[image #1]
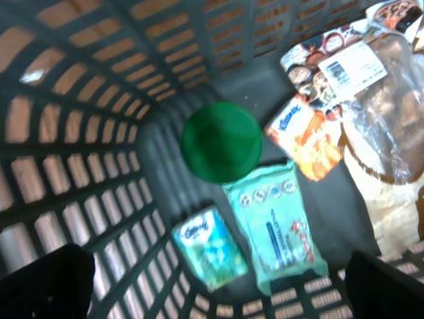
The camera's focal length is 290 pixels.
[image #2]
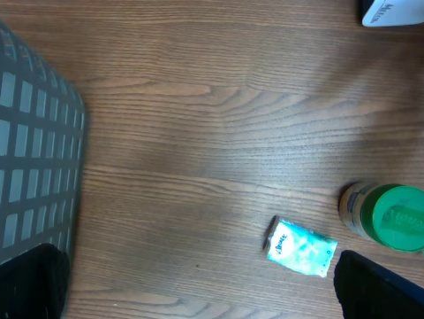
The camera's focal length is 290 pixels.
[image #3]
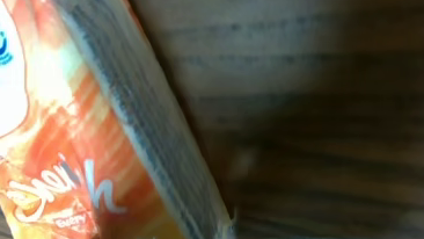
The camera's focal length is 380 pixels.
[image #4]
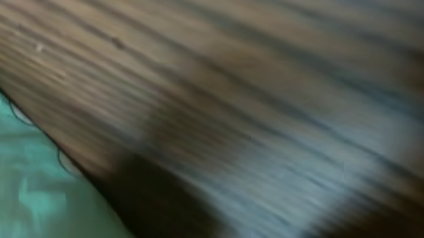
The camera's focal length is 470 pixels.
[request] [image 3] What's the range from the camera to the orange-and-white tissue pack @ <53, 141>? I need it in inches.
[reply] 3.2
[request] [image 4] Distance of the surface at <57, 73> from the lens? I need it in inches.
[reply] 4.2
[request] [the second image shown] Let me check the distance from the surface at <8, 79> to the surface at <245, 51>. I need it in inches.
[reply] 11.1
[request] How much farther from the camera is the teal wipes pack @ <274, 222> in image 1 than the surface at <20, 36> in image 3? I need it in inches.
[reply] 8.2
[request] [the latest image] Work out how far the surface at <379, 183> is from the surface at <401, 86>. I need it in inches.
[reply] 0.7
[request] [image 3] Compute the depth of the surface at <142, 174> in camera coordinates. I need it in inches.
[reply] 3.1
